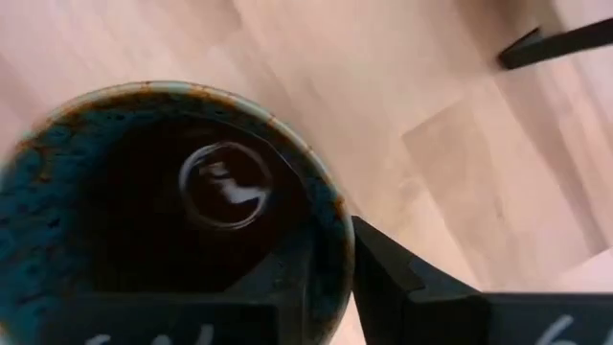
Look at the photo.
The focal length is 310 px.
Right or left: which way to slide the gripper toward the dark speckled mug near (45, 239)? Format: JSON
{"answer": "left"}

